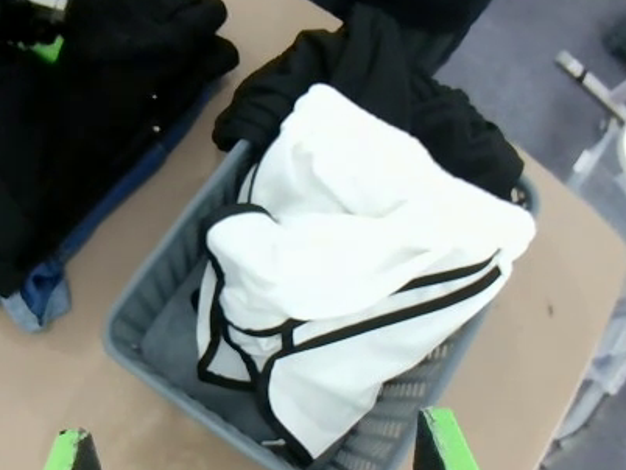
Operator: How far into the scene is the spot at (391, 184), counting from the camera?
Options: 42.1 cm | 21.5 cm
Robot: 42.1 cm
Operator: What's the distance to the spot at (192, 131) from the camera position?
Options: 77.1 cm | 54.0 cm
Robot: 54.0 cm
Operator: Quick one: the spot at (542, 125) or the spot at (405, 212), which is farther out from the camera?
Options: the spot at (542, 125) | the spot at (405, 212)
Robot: the spot at (542, 125)
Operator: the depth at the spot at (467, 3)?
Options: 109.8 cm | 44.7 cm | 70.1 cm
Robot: 70.1 cm
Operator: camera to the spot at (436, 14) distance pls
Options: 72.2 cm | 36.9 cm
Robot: 72.2 cm
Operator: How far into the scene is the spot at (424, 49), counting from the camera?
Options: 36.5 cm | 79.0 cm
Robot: 79.0 cm
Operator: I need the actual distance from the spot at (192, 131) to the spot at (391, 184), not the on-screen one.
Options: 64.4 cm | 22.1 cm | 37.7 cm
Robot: 22.1 cm
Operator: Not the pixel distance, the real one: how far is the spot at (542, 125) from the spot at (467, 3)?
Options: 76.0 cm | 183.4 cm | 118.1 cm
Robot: 118.1 cm
